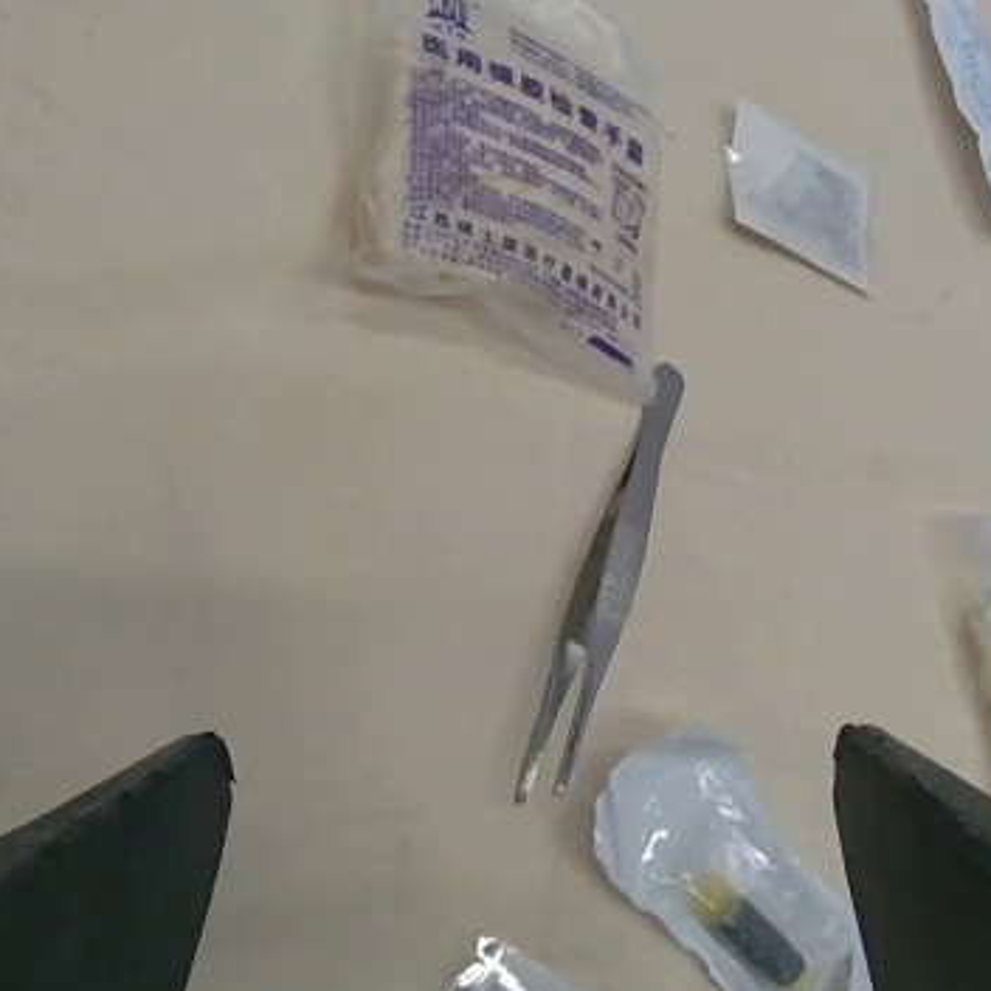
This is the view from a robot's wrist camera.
the vial packet at pixel (758, 907) depth value = 11.4 in
left or right from the gripper to the small square sachet at pixel (803, 190) = right
the vial packet at pixel (758, 907) lateral displacement from the gripper axis = 2.1 in to the right
remaining stroke from fingertips to the small square sachet at pixel (803, 190) = 10.1 in
gripper approach distance the rubber glove packet at pixel (510, 147) = 7.2 in
side shift to align with the rubber glove packet at pixel (510, 147) = 0.4 in to the left
